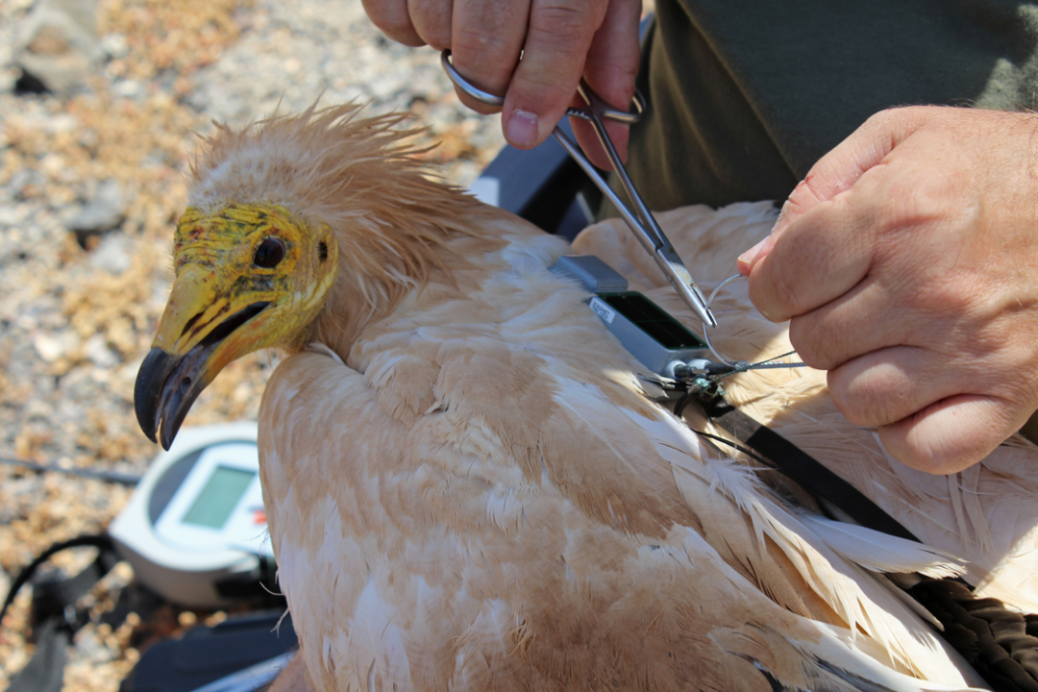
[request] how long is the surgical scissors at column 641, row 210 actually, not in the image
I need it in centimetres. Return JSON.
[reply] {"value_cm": 13.8}
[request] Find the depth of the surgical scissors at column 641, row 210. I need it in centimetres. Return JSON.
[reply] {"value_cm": 30.3}
